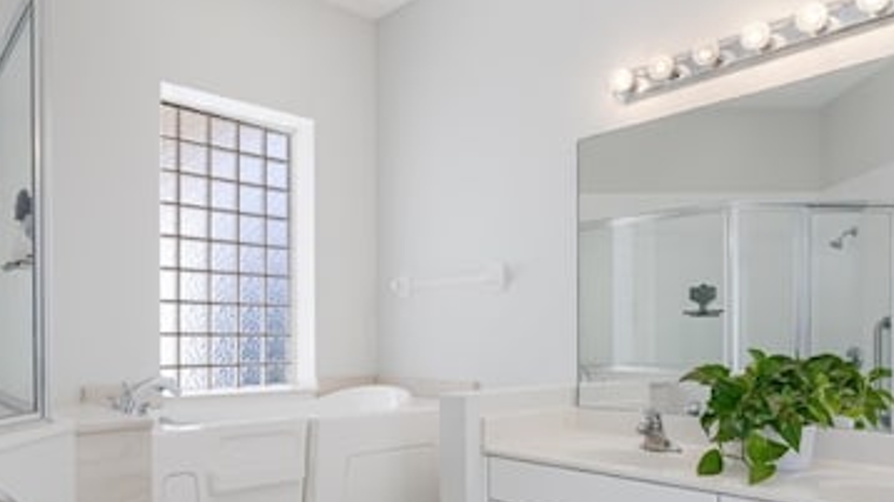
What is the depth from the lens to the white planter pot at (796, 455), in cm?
161.3
